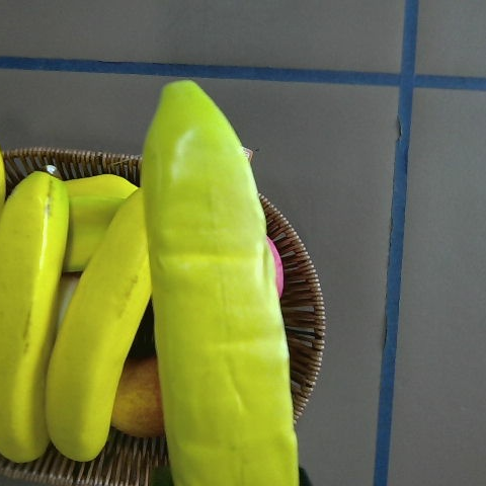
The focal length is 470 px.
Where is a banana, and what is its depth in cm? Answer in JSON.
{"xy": [109, 299], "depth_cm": 25.8}
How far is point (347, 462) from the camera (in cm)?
35.2
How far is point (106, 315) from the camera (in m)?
0.256
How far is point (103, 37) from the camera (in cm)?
37.8
